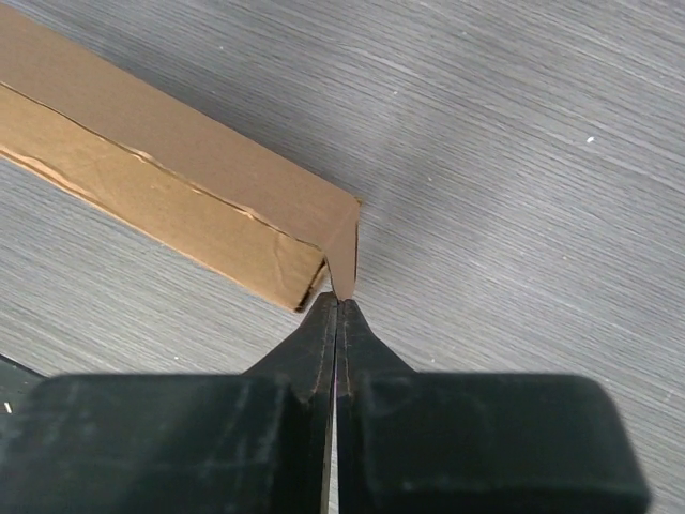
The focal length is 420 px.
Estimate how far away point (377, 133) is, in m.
0.25
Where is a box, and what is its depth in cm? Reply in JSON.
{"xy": [84, 125], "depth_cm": 14.0}
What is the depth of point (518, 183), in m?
0.24
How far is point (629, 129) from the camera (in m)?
0.23
